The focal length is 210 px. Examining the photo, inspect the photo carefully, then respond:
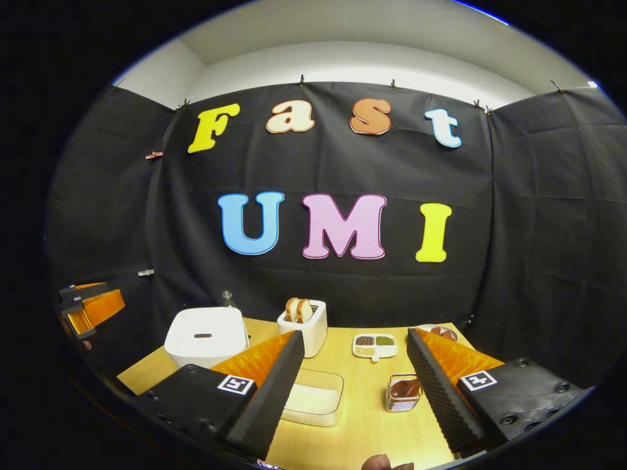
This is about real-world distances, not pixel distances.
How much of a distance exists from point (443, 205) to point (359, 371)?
891 mm

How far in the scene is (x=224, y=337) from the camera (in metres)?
0.51

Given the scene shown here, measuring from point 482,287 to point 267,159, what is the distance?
1348mm

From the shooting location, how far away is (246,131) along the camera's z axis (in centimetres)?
89.9

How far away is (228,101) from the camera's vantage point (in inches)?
34.63

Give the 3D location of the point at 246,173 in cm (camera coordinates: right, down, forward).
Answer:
(-32.4, -32.4, 91.5)

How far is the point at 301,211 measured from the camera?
0.94 m

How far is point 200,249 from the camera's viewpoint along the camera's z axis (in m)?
0.92

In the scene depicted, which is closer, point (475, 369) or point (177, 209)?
point (475, 369)

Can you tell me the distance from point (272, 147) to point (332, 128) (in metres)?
0.31

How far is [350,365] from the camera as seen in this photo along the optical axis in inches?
21.68

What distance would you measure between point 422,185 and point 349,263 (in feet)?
1.82

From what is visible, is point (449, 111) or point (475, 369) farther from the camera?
point (449, 111)

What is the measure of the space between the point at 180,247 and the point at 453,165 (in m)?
1.48

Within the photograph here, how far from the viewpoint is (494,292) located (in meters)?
0.74

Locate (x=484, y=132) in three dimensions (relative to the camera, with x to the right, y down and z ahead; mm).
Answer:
(1018, -763, 821)

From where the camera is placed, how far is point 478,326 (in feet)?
2.56

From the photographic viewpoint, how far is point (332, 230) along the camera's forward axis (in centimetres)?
92.4

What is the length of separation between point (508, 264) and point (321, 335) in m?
0.95

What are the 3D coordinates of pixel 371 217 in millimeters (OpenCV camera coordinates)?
(258, -92, 903)
